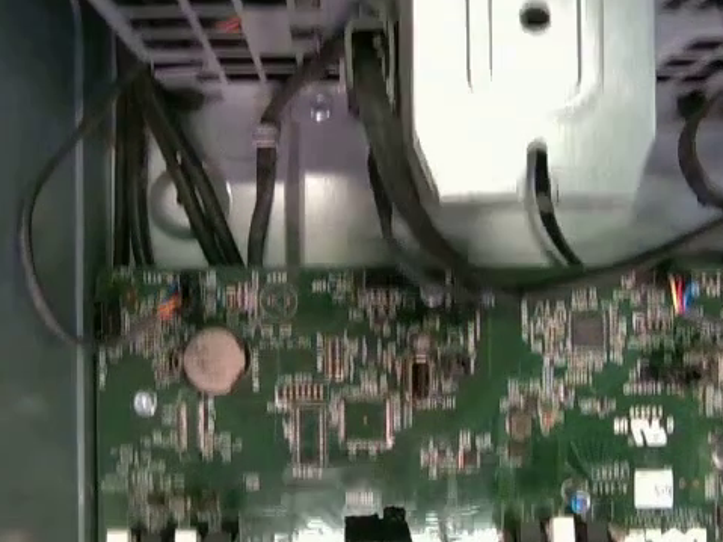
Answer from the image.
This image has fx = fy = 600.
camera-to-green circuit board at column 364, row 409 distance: 19.6 cm.
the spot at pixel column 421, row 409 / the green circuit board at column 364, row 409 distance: 1.9 cm.
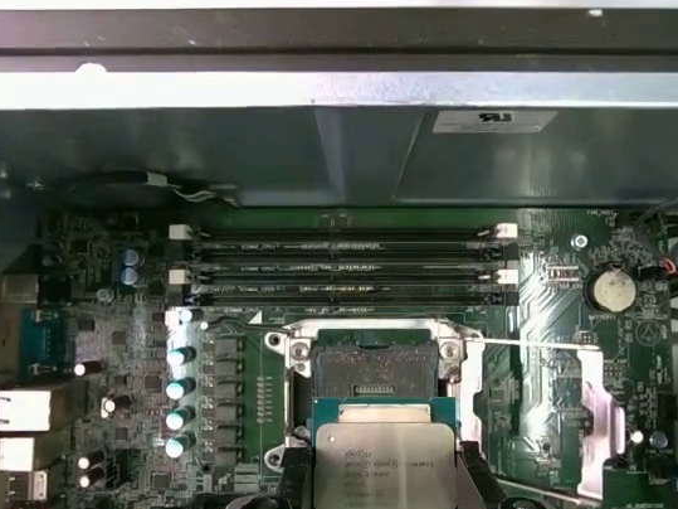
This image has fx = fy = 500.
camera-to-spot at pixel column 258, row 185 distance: 20.6 cm.
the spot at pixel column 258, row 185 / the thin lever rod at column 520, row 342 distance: 14.0 cm.
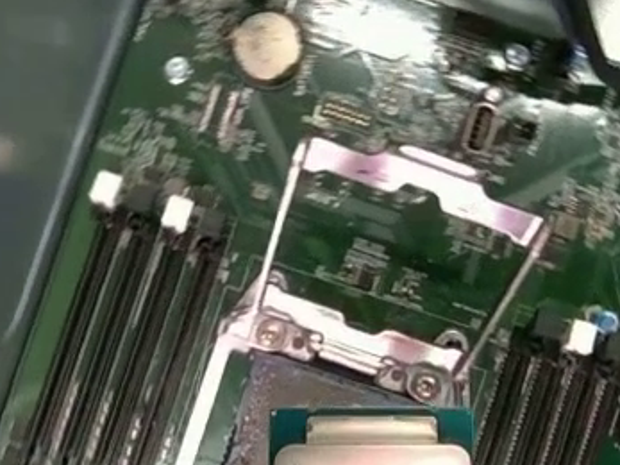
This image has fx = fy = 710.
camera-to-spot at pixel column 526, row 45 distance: 21.0 cm.
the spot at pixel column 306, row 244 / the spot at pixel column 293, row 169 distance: 2.2 cm.
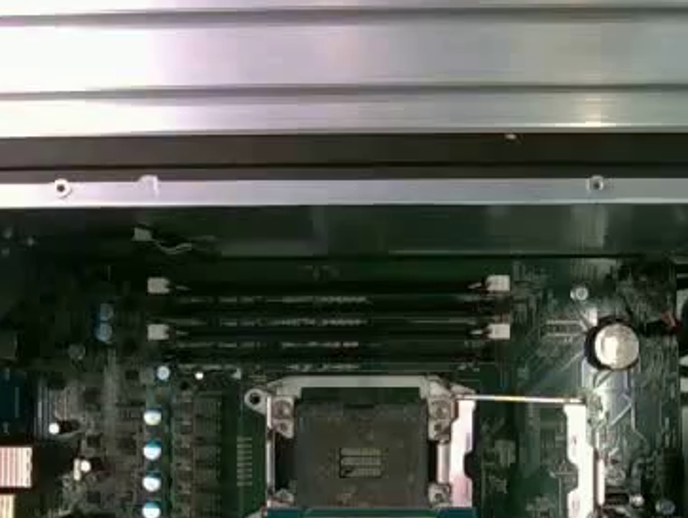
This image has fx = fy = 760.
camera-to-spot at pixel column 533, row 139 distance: 19.6 cm.
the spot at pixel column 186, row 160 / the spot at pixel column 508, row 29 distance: 23.1 cm.
